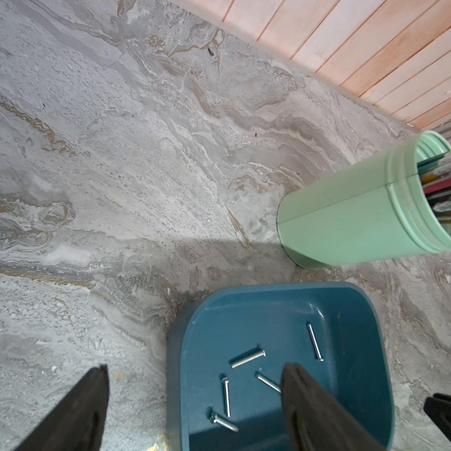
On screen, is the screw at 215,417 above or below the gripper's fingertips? below
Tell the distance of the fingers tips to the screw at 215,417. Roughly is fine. approx. 18 centimetres
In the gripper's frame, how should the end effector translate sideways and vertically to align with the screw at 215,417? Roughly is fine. right 2 centimetres and down 17 centimetres
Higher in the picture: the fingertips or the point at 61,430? the fingertips
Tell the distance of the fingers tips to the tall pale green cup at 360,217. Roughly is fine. approx. 22 centimetres
